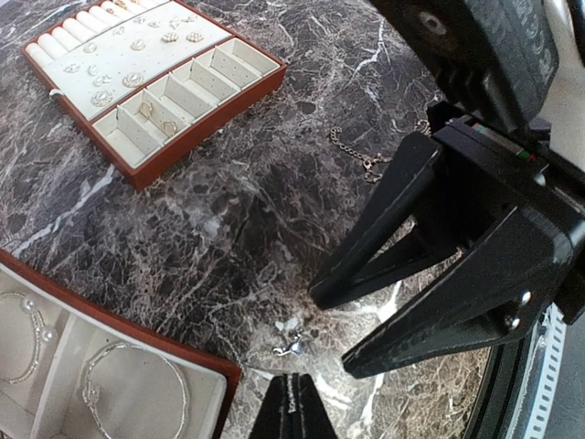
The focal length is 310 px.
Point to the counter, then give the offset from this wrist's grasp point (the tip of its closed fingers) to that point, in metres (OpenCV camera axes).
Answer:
[228,209], offset (-0.040, -0.061, 0.114)

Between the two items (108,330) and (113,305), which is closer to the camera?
(108,330)

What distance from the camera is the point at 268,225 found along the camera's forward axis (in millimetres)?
209

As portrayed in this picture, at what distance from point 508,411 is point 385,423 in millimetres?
134

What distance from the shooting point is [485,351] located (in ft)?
0.68

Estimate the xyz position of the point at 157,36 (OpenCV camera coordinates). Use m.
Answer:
(-0.111, -0.161, 0.226)

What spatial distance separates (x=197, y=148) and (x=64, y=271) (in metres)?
0.13

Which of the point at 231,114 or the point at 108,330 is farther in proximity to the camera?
the point at 231,114

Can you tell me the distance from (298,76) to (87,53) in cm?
19.3

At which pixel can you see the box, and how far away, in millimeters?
[211, 374], 113 millimeters

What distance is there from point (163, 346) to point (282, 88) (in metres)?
0.23

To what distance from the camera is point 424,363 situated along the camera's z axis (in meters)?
0.20

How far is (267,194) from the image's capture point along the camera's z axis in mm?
218

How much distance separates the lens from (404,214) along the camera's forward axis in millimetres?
114

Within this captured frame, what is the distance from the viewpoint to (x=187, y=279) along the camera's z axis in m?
0.18

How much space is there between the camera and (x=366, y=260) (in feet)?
0.41

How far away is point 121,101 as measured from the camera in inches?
7.64

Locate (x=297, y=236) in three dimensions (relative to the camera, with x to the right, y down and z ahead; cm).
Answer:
(0.9, 1.1, 21.1)

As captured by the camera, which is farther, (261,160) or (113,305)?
(261,160)
